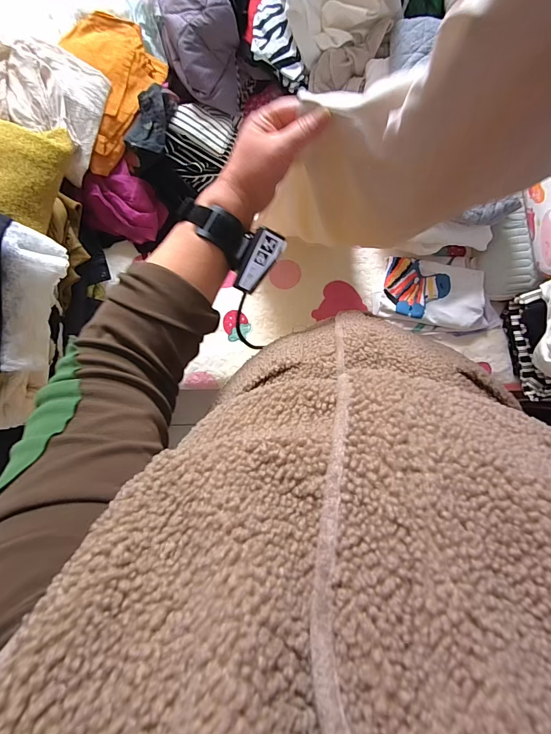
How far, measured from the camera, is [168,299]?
1.006 feet

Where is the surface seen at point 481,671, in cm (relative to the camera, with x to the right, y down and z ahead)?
(6.6, 9.4, 12.5)

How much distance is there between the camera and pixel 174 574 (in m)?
0.16

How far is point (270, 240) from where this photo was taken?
1.128ft

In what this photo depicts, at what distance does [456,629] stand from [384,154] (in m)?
0.36

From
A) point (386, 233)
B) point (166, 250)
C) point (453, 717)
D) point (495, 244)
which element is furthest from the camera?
point (495, 244)

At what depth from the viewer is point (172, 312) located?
0.31m

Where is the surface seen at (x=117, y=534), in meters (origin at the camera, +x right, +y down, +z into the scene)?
(-0.068, 0.070, 0.171)

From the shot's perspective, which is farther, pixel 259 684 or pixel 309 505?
pixel 309 505

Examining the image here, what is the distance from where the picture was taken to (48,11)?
0.72 m

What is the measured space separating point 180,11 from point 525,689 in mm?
1061

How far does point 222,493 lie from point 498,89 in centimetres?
36.0

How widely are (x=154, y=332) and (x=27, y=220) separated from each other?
0.50 m

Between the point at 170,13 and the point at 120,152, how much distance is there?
0.31 metres

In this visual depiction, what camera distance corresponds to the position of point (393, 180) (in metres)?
0.38

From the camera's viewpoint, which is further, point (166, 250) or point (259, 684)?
point (166, 250)

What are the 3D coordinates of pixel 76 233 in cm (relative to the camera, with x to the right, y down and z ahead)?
(-46.0, -32.0, 80.8)

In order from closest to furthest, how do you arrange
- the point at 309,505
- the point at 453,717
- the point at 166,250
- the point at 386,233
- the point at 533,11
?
1. the point at 453,717
2. the point at 309,505
3. the point at 533,11
4. the point at 166,250
5. the point at 386,233

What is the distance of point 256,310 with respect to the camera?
91.4cm

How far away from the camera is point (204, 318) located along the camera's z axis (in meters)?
0.35

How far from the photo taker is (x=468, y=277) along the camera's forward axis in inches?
33.13

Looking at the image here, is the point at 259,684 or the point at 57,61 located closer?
the point at 259,684

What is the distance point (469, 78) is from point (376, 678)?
1.220 feet
